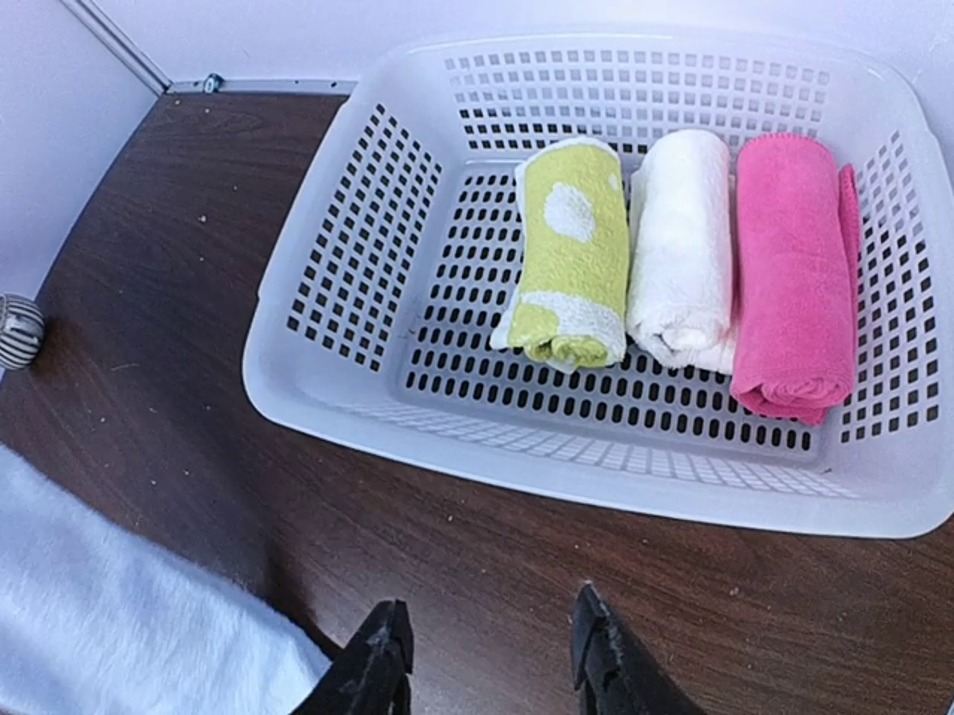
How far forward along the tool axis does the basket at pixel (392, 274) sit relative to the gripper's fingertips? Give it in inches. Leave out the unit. 10.1
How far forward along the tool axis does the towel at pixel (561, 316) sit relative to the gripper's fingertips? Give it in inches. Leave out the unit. 7.0
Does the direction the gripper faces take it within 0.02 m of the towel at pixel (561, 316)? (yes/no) No
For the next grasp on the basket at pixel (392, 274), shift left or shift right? left
